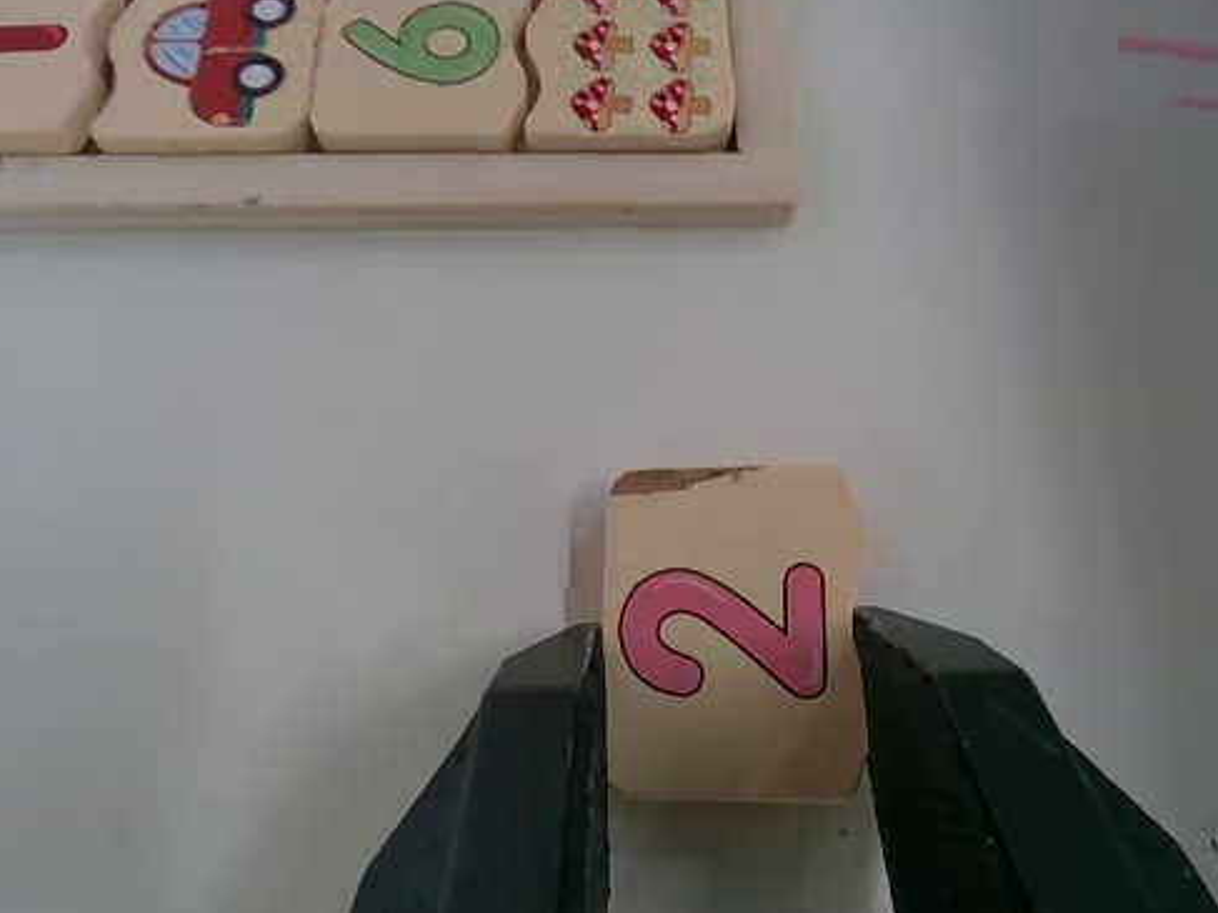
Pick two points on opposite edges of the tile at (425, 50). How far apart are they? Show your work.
True size ≈ 2.6 cm
Opposite edges: (323, 50), (518, 50)
Size in the image = 518 - 323 = 195 px
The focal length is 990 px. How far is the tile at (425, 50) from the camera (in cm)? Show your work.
Depth = focal length × true size / size in the image = 990 × 2.6 / 195 = 13.2 cm
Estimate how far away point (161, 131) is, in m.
0.124
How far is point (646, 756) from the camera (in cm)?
9.7
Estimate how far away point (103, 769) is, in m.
0.099
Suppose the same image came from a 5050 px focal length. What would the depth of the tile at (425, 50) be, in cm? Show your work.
Depth = focal length × true size / size in the image = 5050 × 2.6 / 195 = 67.3 cm
